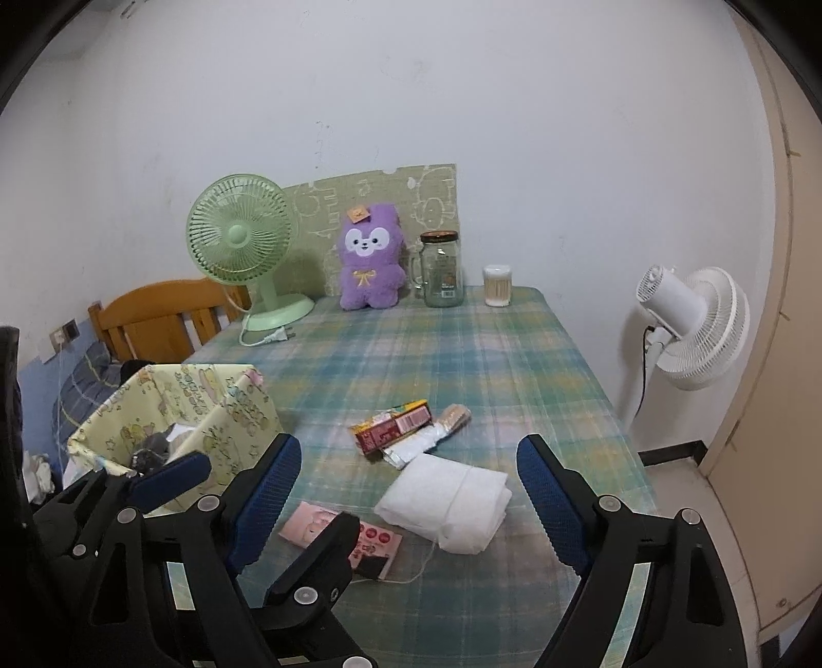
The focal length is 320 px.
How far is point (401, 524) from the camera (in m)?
0.212
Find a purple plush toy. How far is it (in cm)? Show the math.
Pixel: (369, 246)
Edge pixels: (340, 258), (399, 254)
Size in the image = sqrt((399 - 340)^2 + (258 - 254)^2) = 59 px
Real size ≈ 12.1 cm
Distance from the camera = focal length * real size / size in the image = 320 * 12.1 / 59 = 65.6 cm
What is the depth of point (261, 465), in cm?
8.9
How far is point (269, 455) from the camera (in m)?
0.095
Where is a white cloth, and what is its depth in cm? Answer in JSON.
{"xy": [449, 502], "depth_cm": 20.9}
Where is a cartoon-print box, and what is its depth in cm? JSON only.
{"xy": [224, 400], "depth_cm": 22.6}
